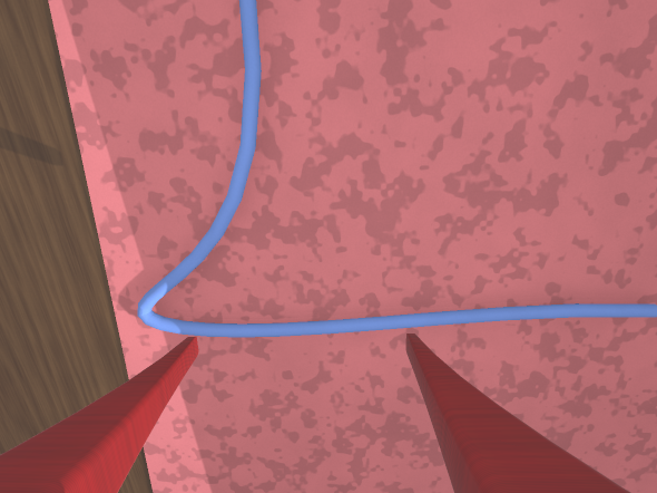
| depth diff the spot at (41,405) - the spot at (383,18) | 0.053 meters |
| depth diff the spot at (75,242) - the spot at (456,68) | 0.024 meters |
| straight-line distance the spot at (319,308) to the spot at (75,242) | 0.125 meters |
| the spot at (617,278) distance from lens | 0.173 meters |
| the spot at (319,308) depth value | 0.179 meters |
